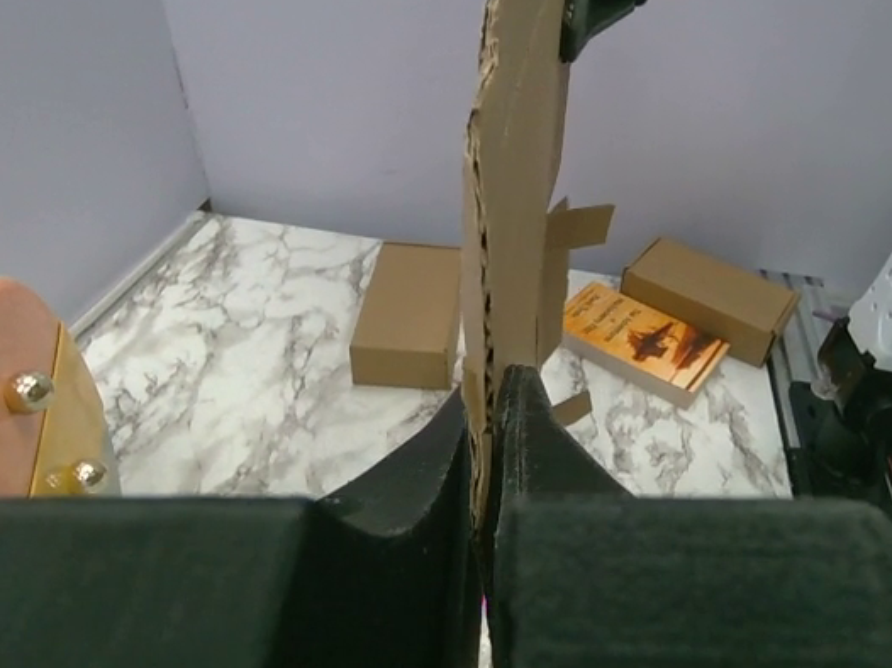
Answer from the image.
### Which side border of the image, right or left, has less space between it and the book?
Right

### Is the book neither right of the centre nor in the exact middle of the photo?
No

